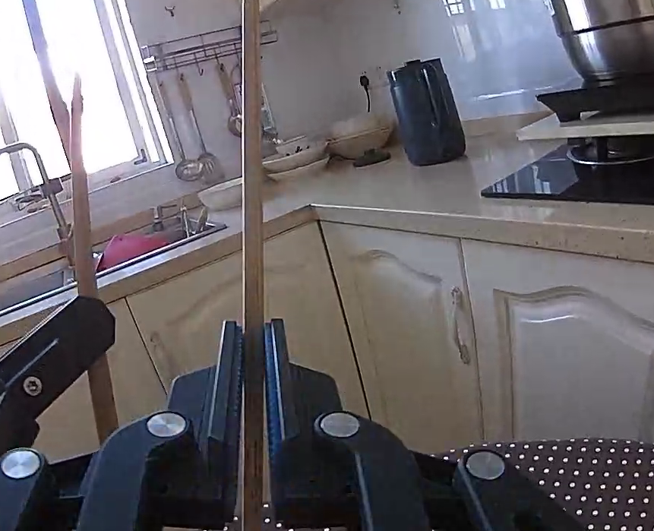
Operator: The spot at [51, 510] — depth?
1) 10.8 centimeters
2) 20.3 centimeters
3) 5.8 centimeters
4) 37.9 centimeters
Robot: 3
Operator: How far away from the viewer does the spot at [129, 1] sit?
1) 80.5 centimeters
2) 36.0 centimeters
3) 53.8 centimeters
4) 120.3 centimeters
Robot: 4
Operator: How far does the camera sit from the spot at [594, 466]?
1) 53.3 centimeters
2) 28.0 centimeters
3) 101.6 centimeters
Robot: 2
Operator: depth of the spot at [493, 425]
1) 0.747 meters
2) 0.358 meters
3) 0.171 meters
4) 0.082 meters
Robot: 1
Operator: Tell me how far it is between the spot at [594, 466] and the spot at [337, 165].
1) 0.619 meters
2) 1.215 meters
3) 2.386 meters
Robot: 2
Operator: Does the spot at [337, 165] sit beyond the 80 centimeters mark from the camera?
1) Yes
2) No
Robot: 1
